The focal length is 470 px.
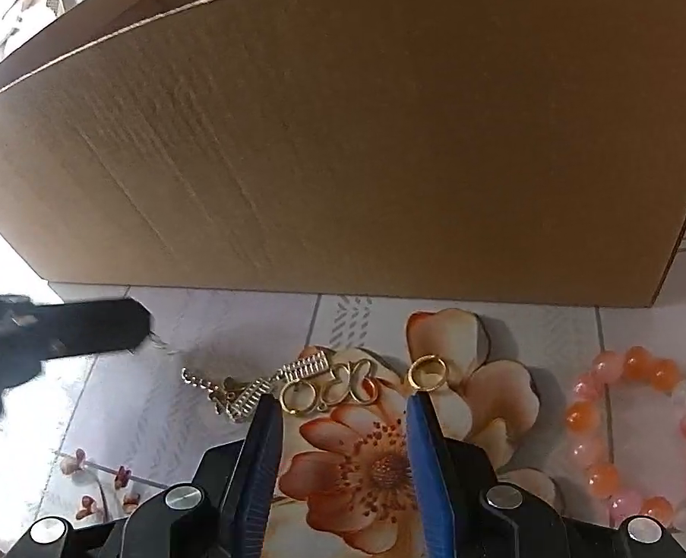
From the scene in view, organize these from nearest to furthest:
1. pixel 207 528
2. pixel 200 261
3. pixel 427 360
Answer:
pixel 207 528
pixel 427 360
pixel 200 261

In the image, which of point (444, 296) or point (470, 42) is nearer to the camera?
point (470, 42)

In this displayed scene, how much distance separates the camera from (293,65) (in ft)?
0.32

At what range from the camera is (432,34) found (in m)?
0.08

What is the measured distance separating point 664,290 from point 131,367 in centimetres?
20.8

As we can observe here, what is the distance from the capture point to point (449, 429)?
13.1cm

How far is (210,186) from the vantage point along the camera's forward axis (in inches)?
5.41

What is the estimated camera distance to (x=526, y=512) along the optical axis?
0.07m

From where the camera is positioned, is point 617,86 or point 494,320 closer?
point 617,86

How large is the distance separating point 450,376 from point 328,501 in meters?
0.05

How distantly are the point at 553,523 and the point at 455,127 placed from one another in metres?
0.09

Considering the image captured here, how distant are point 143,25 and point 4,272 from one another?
0.822 feet

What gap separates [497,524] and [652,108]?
9.2cm

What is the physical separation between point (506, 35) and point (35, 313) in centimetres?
15.7

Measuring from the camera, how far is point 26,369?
9.9 centimetres

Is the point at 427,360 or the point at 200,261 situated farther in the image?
the point at 200,261

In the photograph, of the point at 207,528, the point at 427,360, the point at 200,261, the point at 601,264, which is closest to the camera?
the point at 207,528

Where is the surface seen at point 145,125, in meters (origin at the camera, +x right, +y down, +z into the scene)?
(-0.056, -0.044, 0.120)

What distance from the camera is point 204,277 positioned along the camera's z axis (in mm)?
184

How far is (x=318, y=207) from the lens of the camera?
0.444ft

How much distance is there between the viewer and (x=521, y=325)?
0.15 m

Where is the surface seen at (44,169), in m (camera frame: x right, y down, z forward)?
(-0.112, -0.042, 0.146)

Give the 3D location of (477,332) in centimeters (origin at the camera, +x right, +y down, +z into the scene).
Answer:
(4.4, 1.8, 14.9)
